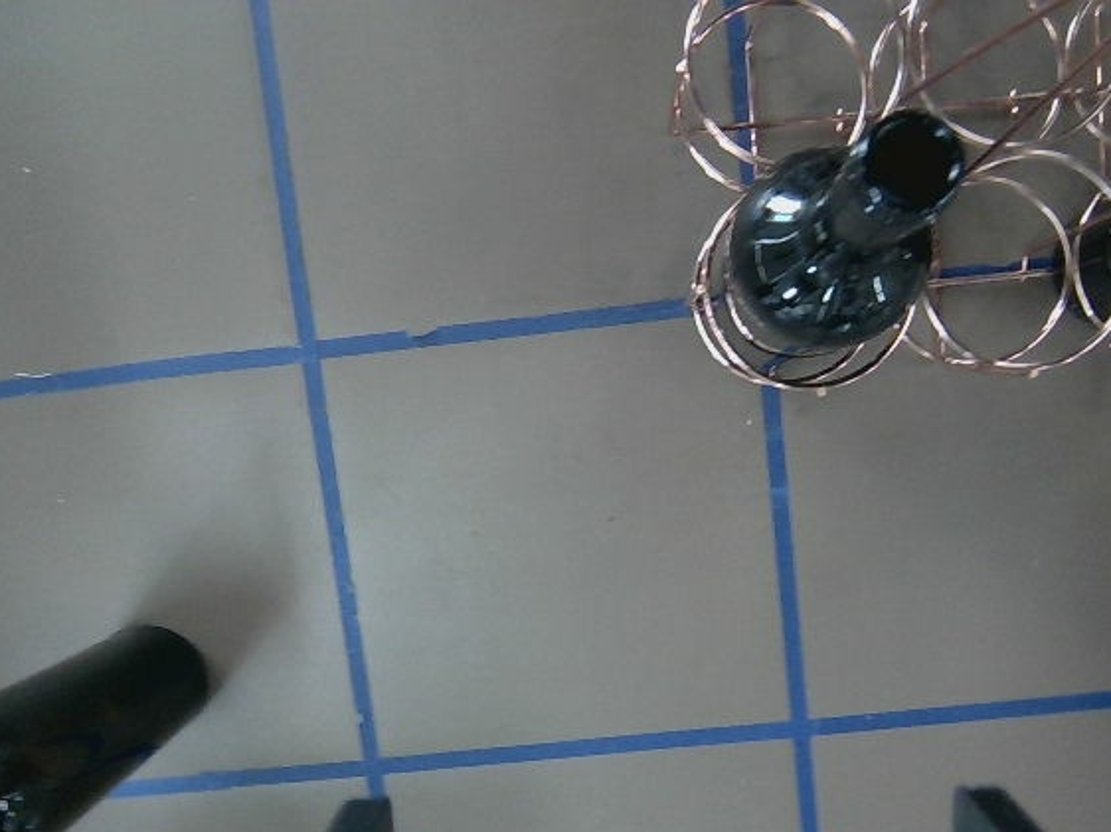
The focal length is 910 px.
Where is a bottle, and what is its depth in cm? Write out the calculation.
Location: (52, 740)
Endpoints: (8, 686), (102, 793)
Size in the image = sqrt((102 - 8)^2 + (793 - 686)^2) = 142 px
Real size: about 6.3 cm
Distance from the camera = focal length * real size / size in the image = 910 * 6.3 / 142 = 40.4 cm
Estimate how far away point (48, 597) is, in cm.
51.7
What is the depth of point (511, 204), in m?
0.478
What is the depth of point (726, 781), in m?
0.517
